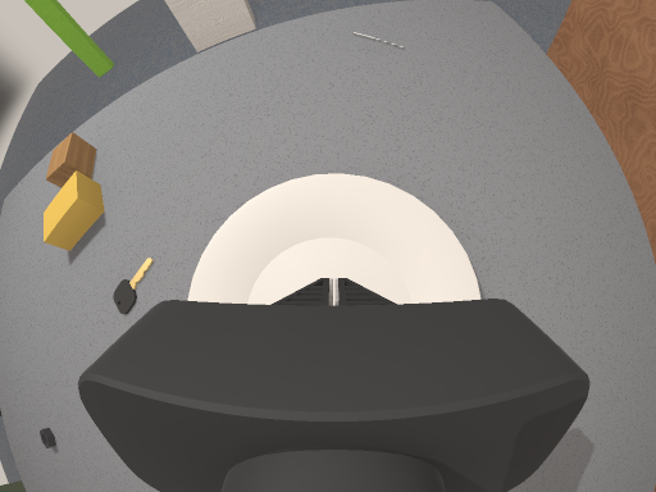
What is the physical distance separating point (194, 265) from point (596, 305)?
32.5cm

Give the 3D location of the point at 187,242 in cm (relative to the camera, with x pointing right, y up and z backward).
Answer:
(-11.4, 0.3, -21.1)

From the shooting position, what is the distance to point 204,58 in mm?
277

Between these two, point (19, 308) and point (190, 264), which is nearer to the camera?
point (190, 264)

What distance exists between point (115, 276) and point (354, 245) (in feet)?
0.73

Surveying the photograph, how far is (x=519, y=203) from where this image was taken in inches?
7.08

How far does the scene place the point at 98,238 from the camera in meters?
0.23

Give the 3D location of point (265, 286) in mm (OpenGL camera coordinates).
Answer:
(-42, -27, -188)

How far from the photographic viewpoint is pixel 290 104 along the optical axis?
0.758 feet

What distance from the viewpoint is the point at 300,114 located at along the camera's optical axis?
0.23 metres

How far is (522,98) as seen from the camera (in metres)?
0.20

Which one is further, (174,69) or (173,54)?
(173,54)

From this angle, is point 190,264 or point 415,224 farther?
point 190,264

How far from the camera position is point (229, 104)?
0.24 meters

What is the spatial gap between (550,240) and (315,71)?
0.838ft

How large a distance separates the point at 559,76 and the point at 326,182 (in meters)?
0.31

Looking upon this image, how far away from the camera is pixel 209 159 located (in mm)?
229
